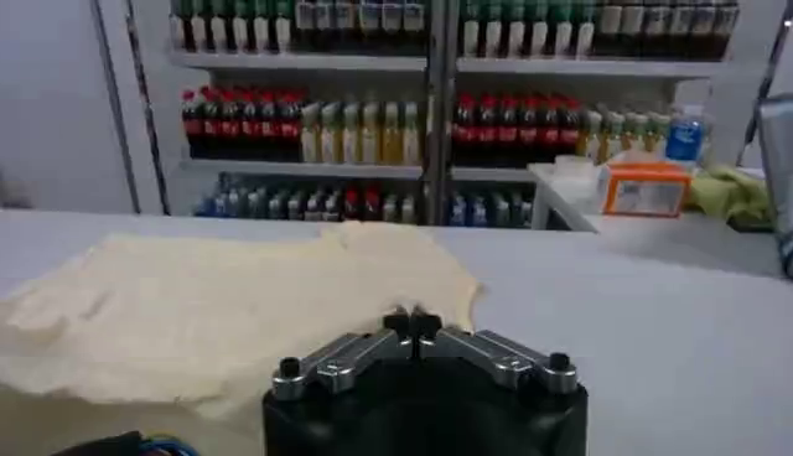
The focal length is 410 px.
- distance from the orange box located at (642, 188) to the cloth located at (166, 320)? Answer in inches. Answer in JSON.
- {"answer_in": 32.6}
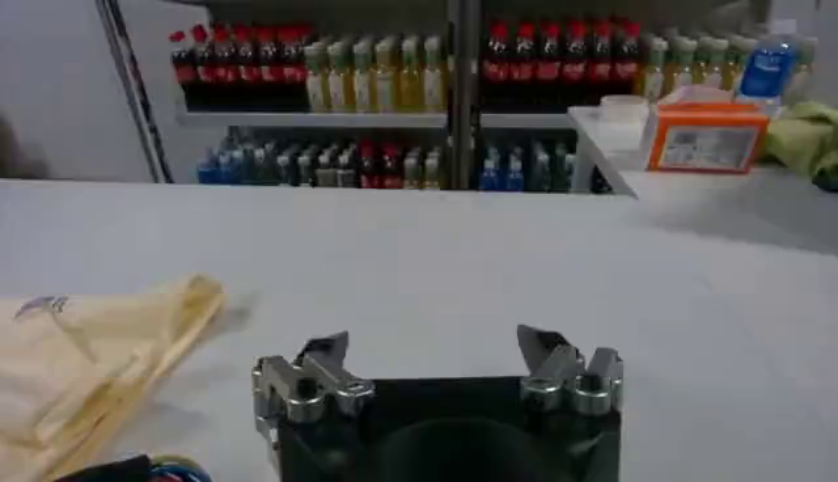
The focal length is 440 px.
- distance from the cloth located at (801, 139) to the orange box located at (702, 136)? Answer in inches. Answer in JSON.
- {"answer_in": 6.5}
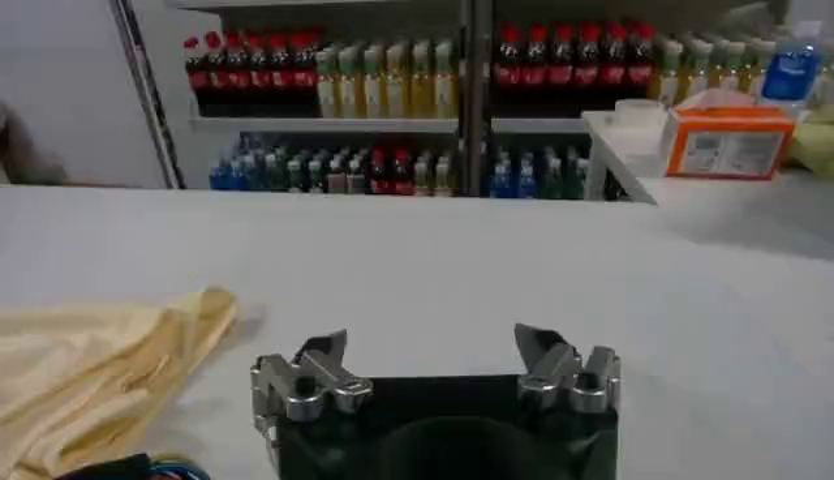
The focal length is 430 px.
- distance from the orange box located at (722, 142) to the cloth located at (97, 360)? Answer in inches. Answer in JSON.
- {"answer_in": 31.3}
